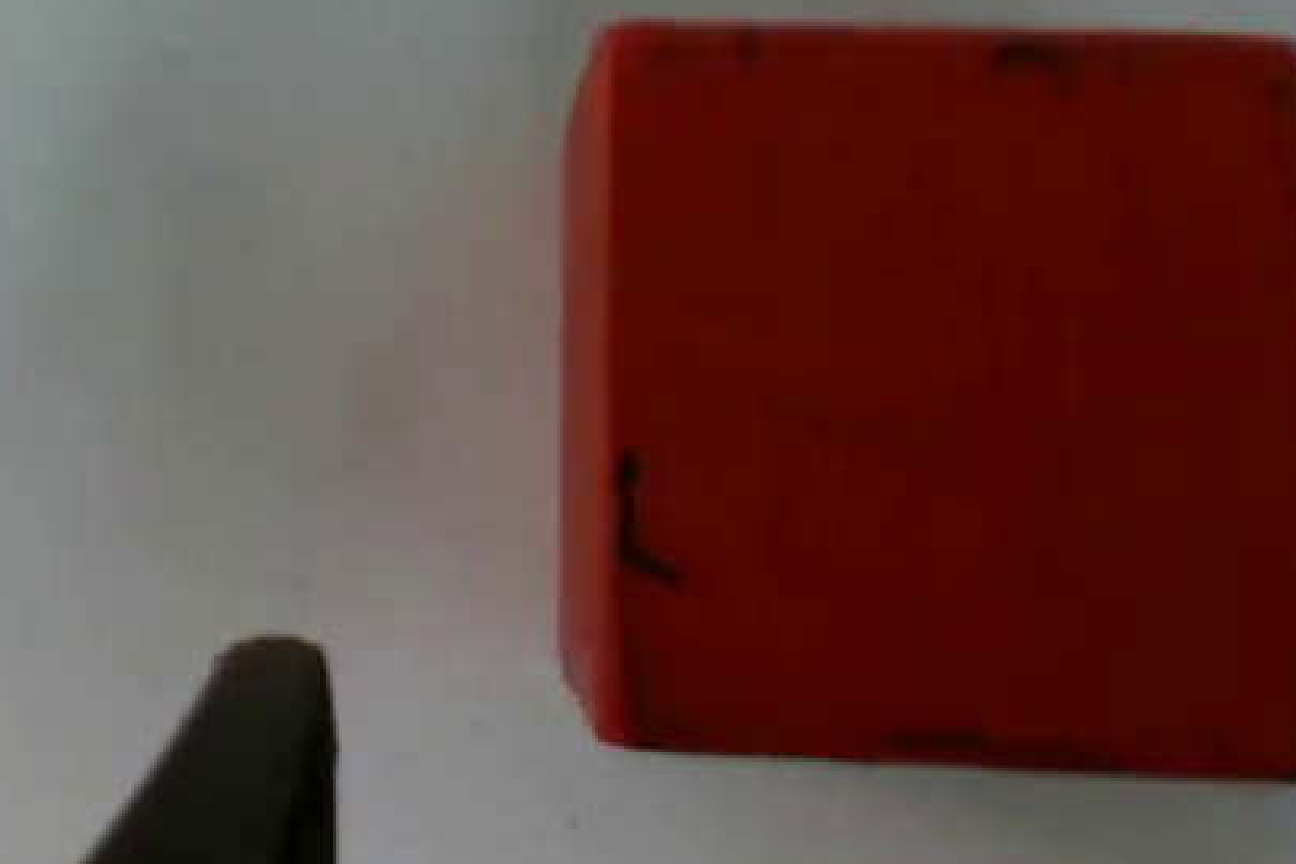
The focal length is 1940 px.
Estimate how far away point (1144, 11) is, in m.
0.18
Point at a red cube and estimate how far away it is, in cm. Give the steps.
Position in the image: (948, 404)
Edges: (950, 758), (962, 32)
Size in the image = sqrt((962 - 950)^2 + (758 - 32)^2) = 726 px
Real size ≈ 4.8 cm
Distance from the camera = focal length * real size / size in the image = 1940 * 4.8 / 726 = 12.8 cm
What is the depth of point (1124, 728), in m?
0.12
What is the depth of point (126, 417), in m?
0.18
